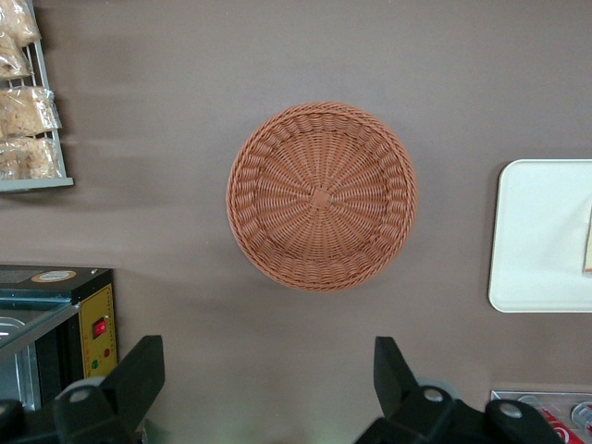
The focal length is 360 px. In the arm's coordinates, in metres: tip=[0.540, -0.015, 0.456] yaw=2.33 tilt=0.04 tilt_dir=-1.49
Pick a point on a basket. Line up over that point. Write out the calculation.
Basket: pixel (321, 193)
Where the gripper would land: (297, 220)
Gap right in the image ≈ 0.040 m
Gap up in the image ≈ 0.043 m
Image right, in the arm's axes = (cos(yaw), sin(yaw)) = (cos(2.33), sin(2.33)) = (-0.688, 0.725)
Image up, in the arm's axes = (-sin(yaw), cos(yaw)) = (-0.725, -0.688)
Move = gap right * image right + gap up * image up = 0.040 * (-0.688, 0.725) + 0.043 * (-0.725, -0.688) = (-0.059, -0.001) m
Goal = tip + move = (0.540, -0.015) + (-0.059, -0.001) = (0.481, -0.016) m
Distance to move = sqrt((-0.059)^2 + (-0.001)^2) = 0.059 m
Lined up already (within 0.02 m)? 0.059 >= 0.02, so no
